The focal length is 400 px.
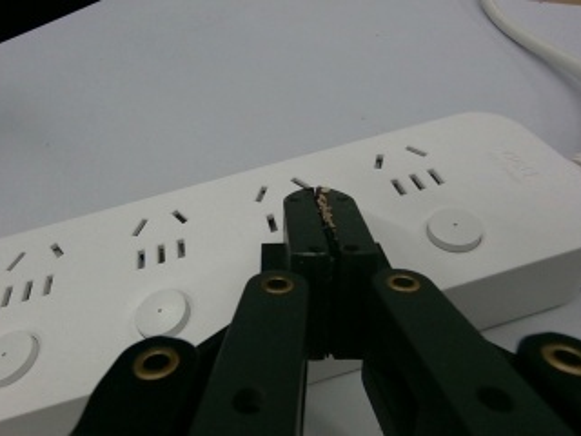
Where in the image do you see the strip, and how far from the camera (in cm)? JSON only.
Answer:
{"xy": [169, 264], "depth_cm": 11.6}

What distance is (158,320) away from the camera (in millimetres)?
101

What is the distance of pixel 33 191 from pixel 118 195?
0.05m

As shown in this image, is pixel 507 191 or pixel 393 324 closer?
pixel 393 324

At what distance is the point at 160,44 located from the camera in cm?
35.2

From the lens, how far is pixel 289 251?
80 millimetres

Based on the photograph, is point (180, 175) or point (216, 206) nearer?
point (216, 206)

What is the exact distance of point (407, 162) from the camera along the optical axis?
0.439ft

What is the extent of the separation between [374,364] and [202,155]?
6.45 inches

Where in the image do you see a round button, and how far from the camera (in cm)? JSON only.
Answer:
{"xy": [452, 227], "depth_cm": 11.0}

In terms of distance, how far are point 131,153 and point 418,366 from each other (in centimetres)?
20.8

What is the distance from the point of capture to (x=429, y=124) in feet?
0.48

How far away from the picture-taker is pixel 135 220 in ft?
0.43

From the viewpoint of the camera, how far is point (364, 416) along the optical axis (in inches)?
4.23

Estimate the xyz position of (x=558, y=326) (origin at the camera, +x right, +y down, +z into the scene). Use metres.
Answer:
(0.080, 0.032, 0.119)

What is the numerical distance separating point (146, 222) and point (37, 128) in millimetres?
192

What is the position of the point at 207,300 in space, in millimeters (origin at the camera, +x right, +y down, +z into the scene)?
(-22, 22, 105)

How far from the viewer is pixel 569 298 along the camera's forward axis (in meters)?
0.12

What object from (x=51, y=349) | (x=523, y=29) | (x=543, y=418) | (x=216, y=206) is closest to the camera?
(x=543, y=418)
